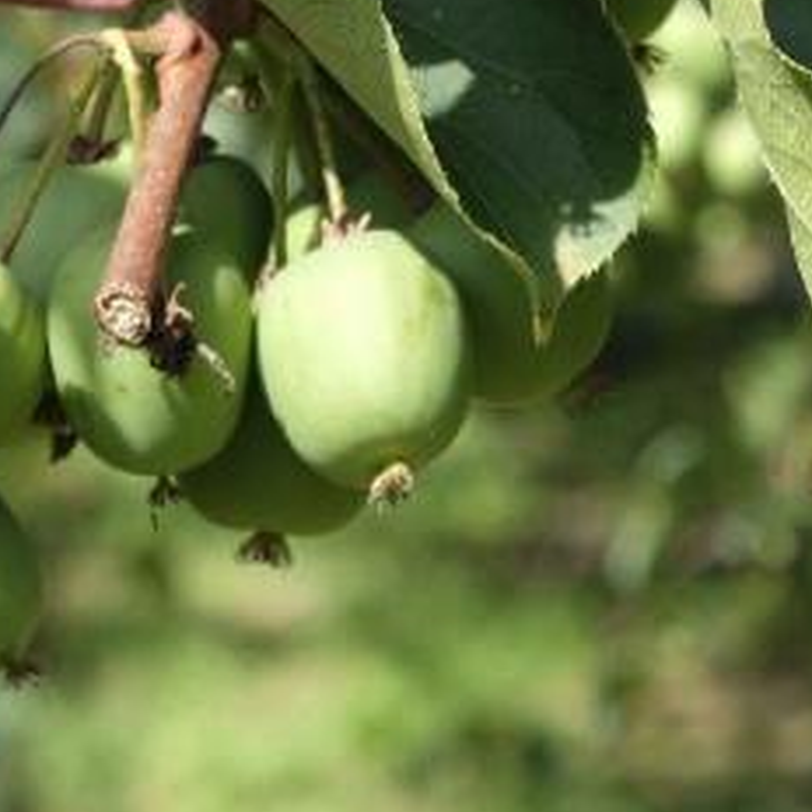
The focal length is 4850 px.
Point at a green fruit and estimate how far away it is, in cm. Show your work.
Position in the image: (365, 358)
Endpoints: (344, 232), (383, 498)
Size in the image = sqrt((383 - 344)^2 + (498 - 232)^2) = 269 px
Real size ≈ 2.9 cm
Depth = focal length * real size / size in the image = 4850 * 2.9 / 269 = 52.3 cm
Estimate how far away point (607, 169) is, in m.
0.52
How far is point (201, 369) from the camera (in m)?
0.53
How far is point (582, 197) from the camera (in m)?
0.52
